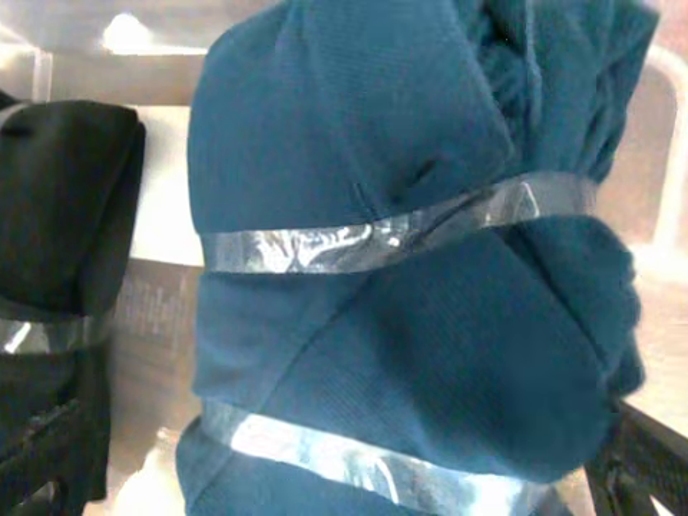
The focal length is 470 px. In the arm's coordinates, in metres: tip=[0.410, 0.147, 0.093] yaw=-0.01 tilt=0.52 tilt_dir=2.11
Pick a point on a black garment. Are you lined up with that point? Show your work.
Black garment: pixel (7, 244)
Going straight down, the gripper lands at: (344, 393)
Error right in the image ≈ -0.135 m
Error up in the image ≈ 0.040 m
Image right, in the arm's axes = (cos(yaw), sin(yaw)) = (cos(-0.01), sin(-0.01)) = (1.000, -0.010)
Image up, in the arm's axes = (-sin(yaw), cos(yaw)) = (0.010, 1.000)
Move = error right · image right + error up · image up = -0.135 · (1.000, -0.010) + 0.040 · (0.010, 1.000) = (-0.135, 0.041) m
Target = tip + move = (0.410, 0.147) + (-0.135, 0.041) = (0.275, 0.188) m
Distance to move = √((-0.135)² + 0.041²) = 0.141 m
Lined up (within 0.02 m)? 0.141 ≥ 0.02, so no
